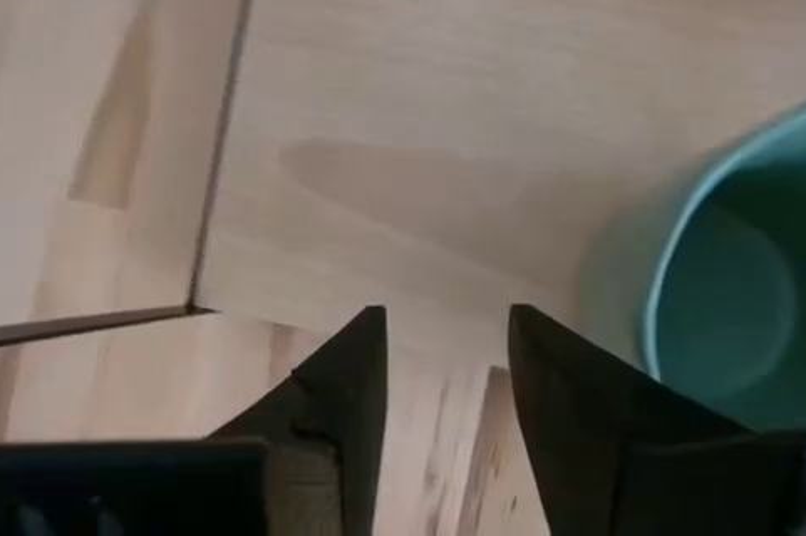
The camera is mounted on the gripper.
Prompt: Tell me how far the end effector's fingertips are from the teal mug at pixel (795, 252).
[1] 7.9 centimeters
[2] 13.9 centimeters
Response: 2

